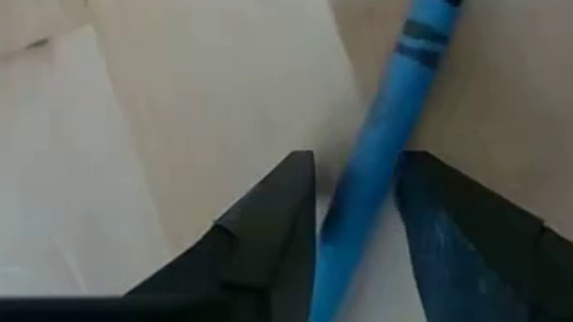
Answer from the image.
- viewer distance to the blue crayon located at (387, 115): 9 cm
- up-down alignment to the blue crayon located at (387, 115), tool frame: up by 2 cm
